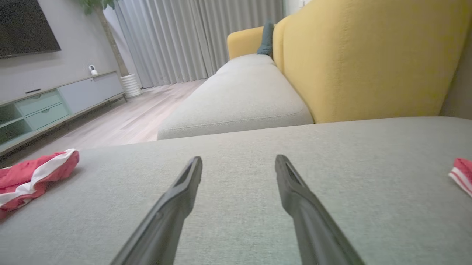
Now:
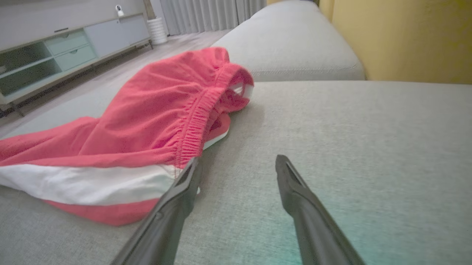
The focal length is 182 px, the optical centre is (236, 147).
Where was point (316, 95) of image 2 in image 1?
[268, 143]
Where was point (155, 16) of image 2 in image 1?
[128, 72]
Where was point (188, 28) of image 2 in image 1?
[161, 81]
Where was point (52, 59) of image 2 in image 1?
[22, 120]
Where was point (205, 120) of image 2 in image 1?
hidden
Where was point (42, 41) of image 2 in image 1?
[13, 102]
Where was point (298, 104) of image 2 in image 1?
[255, 152]
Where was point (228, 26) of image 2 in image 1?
[198, 78]
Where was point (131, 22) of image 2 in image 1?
[104, 79]
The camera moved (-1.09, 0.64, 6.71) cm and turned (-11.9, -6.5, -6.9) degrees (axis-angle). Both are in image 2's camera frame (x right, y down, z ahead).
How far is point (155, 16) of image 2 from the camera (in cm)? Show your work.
Same point in image 1: (128, 72)
Lens distortion: small
With the camera's turn undone = (128, 72) rotated by (11.9, 6.5, 6.9) degrees = (156, 17)
Shift in x = 156 - 155 = 1 px, too small to triangulate
Depth ~ 300.3 cm
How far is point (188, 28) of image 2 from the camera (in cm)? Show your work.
Same point in image 1: (161, 81)
Lens distortion: small
With the camera's turn undone = (161, 81) rotated by (11.9, 6.5, 6.9) degrees = (189, 29)
Shift in x = 189 - 188 = 1 px, too small to triangulate
Depth ~ 342.1 cm
